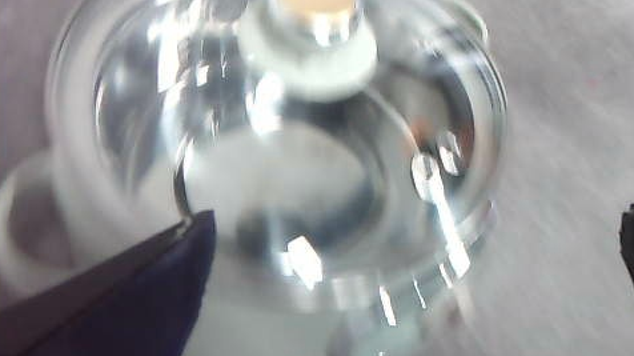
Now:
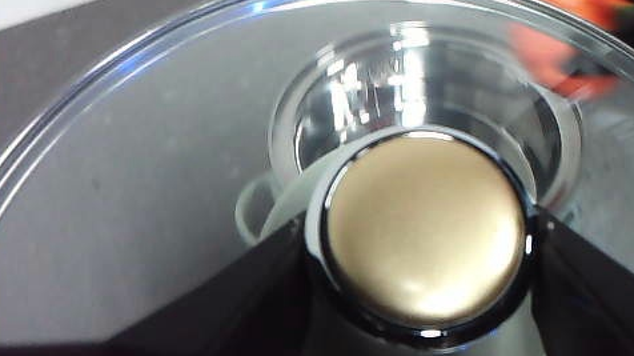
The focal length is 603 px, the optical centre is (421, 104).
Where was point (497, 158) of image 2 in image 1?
moved
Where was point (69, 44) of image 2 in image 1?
out of view
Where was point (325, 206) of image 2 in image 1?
moved
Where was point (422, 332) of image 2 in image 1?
moved
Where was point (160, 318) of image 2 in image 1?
on the gripper
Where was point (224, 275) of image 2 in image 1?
on the gripper
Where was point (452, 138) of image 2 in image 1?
moved
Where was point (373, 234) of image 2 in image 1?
moved
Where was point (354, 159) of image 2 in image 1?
moved
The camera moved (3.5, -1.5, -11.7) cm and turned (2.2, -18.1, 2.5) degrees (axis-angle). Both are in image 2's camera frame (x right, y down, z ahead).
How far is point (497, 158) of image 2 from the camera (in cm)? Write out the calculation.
Match in image 1: it moved, so can't triangulate
Depth by eye ≈ 11.8 cm
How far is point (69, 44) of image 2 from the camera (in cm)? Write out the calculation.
Match in image 1: out of view, so can't triangulate
Depth by eye ≈ 71.0 cm
